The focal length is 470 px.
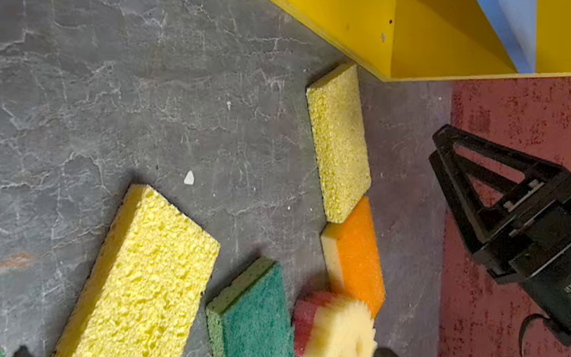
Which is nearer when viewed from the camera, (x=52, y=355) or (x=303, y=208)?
(x=52, y=355)

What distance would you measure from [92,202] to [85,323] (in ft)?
0.18

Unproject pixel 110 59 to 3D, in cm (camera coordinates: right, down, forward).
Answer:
(-9.3, -5.9, 23.5)

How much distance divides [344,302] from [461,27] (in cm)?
28.9

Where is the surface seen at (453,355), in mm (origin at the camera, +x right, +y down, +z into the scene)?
(254, 254, 852)

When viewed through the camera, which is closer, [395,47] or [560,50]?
[560,50]

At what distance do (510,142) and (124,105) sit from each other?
0.73 m

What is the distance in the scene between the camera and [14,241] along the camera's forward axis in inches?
7.88

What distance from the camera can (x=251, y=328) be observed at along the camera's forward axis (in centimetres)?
33.4

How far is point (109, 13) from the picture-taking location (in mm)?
230

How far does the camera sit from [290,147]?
1.306ft

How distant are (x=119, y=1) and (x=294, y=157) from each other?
0.679 ft

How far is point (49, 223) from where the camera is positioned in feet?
0.70

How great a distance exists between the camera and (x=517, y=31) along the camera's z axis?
40.0cm

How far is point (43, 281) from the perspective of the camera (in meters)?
0.21

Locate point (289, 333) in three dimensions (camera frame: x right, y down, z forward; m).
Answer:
(-0.001, 0.105, 0.376)

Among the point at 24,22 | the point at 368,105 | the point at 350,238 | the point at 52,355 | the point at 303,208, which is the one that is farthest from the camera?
the point at 368,105

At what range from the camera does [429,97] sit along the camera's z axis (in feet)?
2.35

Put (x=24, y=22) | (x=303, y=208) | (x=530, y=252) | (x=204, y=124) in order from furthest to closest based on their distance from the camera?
(x=303, y=208)
(x=530, y=252)
(x=204, y=124)
(x=24, y=22)

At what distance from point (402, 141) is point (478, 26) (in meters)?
0.17

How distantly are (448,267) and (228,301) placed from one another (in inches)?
24.36

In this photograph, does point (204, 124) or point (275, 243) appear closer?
point (204, 124)

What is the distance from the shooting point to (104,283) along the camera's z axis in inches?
9.04
